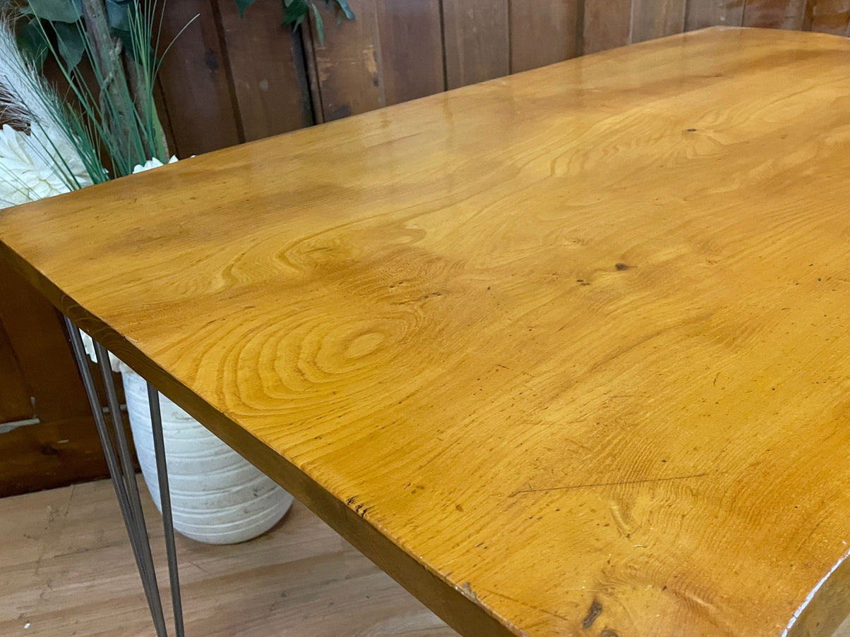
- which of the metal hairpin leg seen at column 138, row 519 and the ribbed ceramic pot does the camera see from farther away
- The ribbed ceramic pot
- Work out which of the surface at column 354, row 450 and the surface at column 464, row 216 is closer to the camera.
- The surface at column 354, row 450
- Give me the range from the camera to the surface at column 423, row 456.
- 1.08m
